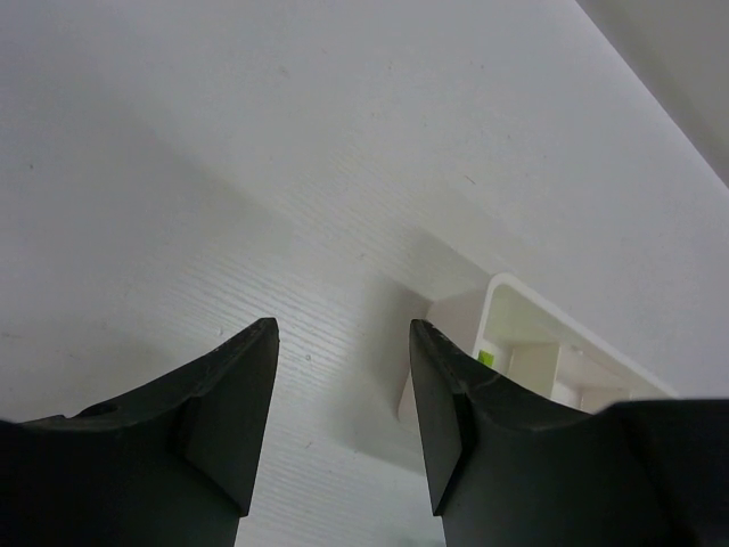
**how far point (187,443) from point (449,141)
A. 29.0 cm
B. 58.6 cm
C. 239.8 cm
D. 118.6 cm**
A

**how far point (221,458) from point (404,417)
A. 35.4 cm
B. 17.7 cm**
B

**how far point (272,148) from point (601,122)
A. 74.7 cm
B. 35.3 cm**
B

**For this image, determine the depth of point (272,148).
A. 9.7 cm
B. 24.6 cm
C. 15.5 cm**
B

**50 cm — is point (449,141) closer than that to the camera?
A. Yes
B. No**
A

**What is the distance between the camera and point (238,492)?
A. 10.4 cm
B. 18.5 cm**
A

